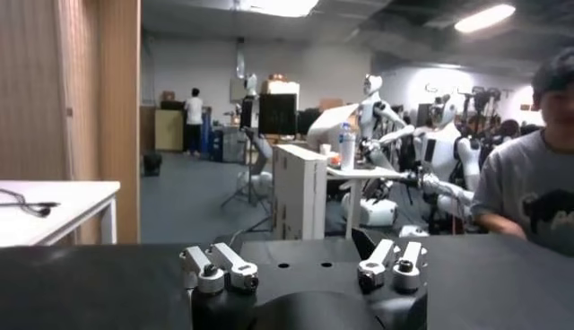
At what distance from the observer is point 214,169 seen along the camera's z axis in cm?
559.7

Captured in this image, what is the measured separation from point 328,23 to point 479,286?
24.309ft

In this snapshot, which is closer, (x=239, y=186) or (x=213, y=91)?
(x=239, y=186)

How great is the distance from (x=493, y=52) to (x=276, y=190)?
285.79 inches

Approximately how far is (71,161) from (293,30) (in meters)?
6.386

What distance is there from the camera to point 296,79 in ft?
23.742

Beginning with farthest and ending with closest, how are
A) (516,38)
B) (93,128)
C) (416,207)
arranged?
(516,38), (416,207), (93,128)

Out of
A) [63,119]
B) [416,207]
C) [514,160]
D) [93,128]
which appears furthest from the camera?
[416,207]

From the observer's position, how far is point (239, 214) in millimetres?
3245

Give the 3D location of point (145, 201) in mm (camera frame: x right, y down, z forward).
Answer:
(-1680, 418, 3480)

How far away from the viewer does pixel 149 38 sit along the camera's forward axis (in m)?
7.169

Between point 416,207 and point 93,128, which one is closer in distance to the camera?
point 93,128

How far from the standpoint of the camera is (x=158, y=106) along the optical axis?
7.401 metres

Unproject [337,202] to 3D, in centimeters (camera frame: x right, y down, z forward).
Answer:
(64.9, 46.5, 379.5)

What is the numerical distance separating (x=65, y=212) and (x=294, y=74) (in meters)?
6.903

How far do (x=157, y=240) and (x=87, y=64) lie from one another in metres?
1.426

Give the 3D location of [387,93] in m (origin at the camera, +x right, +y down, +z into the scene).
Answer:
(2.421, -1.753, 7.129)

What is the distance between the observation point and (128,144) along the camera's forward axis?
1.949 meters

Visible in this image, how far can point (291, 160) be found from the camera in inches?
62.89

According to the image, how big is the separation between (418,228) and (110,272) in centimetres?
223.8

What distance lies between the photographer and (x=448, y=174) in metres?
1.955

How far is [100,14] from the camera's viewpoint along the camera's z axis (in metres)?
1.939

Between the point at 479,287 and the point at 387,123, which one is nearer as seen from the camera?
the point at 479,287
